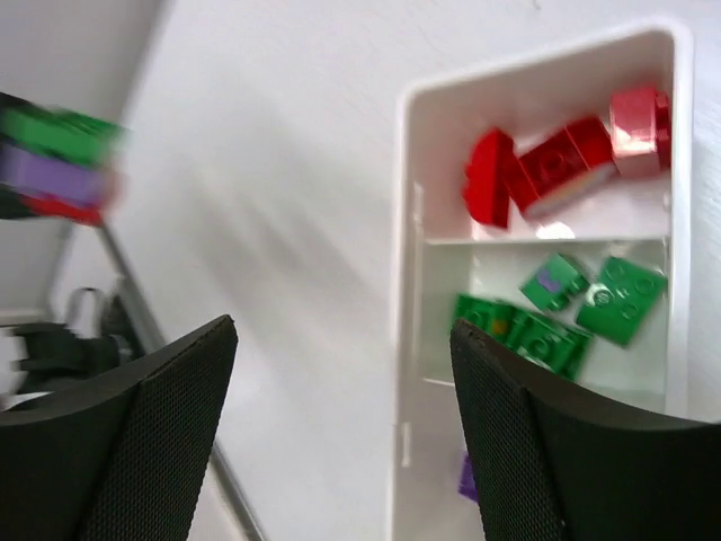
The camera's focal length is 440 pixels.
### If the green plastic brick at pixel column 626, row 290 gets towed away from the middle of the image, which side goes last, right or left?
left

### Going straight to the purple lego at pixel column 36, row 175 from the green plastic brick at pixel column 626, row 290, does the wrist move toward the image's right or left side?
left

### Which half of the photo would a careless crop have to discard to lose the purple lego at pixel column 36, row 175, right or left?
left

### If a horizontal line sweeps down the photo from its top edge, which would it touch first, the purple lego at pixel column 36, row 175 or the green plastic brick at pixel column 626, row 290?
the purple lego

